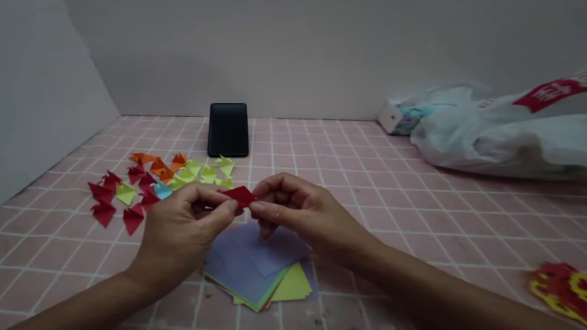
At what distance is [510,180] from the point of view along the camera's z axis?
496mm

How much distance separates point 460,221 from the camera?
0.394 meters

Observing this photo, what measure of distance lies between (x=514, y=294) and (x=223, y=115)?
502 mm

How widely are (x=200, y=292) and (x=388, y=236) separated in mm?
243

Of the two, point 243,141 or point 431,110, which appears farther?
point 431,110

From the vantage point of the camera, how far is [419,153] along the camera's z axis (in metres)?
0.530

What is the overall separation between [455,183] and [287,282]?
13.88 inches

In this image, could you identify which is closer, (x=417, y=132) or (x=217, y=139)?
(x=217, y=139)

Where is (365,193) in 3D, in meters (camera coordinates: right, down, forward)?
(0.103, 0.057, 0.410)

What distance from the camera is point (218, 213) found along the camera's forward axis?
21.4 centimetres

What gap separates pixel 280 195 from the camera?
0.273 metres

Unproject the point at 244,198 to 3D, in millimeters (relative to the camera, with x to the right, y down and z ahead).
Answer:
(-52, 46, 245)

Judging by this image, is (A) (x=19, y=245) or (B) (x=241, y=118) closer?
(A) (x=19, y=245)

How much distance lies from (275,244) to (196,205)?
0.371 feet

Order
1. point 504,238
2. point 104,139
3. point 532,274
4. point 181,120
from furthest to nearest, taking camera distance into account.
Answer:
1. point 181,120
2. point 104,139
3. point 504,238
4. point 532,274

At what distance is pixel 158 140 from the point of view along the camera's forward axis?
0.455 metres

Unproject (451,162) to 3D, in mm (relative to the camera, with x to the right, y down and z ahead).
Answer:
(244, -6, 466)

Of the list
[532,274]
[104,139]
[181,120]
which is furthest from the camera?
[181,120]

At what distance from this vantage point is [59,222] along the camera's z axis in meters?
0.263

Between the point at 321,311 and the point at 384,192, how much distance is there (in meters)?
0.240

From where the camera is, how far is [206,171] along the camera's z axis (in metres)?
0.387

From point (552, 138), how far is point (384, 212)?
9.35 inches

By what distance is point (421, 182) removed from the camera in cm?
45.7
